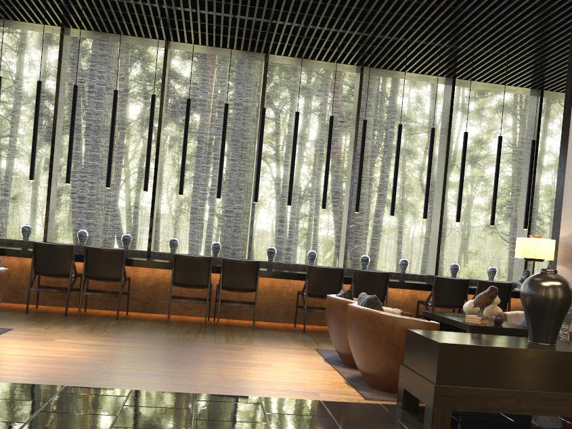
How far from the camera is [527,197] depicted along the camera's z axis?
27.9ft

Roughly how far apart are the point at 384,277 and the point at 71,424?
5024 mm

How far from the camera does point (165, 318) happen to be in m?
7.40

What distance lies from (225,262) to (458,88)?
5069mm

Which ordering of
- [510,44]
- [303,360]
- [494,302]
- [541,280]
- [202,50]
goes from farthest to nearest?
[202,50], [510,44], [303,360], [494,302], [541,280]

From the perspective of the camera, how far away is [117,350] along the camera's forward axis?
498 centimetres

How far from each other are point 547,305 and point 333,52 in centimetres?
620

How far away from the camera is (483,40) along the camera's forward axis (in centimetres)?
802

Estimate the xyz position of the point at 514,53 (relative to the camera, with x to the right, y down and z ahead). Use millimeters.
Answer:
(3145, -2199, 8425)

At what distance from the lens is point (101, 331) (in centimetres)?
591

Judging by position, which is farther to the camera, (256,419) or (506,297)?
(506,297)

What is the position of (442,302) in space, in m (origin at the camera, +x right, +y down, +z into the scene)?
(1.97, 1.11, 7.48)

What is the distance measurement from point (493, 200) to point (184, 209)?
15011 mm

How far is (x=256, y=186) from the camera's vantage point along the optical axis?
316 inches

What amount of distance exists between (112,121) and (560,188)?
5409mm

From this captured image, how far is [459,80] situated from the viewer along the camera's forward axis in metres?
9.76

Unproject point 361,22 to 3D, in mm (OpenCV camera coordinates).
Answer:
(959, -2415, 7789)

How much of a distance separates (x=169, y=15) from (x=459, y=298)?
5356mm

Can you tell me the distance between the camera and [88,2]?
26.4 ft

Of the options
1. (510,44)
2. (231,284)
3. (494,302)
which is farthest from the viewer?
(510,44)

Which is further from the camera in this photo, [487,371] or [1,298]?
[1,298]

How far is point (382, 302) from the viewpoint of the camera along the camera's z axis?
7.52 m

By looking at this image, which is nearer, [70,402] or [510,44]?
[70,402]
